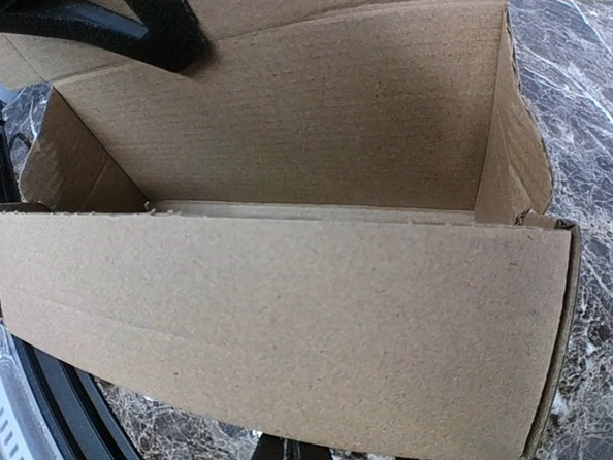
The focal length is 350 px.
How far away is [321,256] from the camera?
60 millimetres

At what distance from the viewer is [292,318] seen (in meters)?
0.063

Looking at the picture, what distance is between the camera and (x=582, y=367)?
12.4 cm

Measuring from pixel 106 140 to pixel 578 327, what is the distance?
0.233 meters

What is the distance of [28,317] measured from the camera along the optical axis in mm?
90

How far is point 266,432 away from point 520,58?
266mm

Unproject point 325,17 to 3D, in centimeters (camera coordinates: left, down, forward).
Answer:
(-0.5, -5.3, 7.7)

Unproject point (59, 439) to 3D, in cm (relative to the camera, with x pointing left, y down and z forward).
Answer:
(15.6, 13.4, 15.9)

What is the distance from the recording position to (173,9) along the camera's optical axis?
7.0 centimetres

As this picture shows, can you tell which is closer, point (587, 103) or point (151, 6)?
point (151, 6)

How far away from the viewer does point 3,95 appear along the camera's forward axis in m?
0.394

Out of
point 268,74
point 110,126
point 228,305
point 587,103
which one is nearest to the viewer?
point 228,305

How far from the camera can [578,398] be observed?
0.391 feet

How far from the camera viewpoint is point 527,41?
0.673 ft

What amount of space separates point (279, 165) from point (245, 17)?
6.0 centimetres

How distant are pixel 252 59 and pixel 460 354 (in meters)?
0.088

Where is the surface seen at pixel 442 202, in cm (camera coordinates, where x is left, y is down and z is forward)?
(-5.3, -1.1, 13.1)

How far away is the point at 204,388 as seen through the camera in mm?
71

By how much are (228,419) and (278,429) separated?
0.012m

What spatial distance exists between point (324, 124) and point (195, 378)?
8.3cm

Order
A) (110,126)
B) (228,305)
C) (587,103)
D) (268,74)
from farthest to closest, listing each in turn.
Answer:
(587,103), (110,126), (268,74), (228,305)

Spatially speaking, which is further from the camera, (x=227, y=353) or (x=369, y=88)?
(x=369, y=88)

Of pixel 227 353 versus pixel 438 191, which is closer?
pixel 227 353
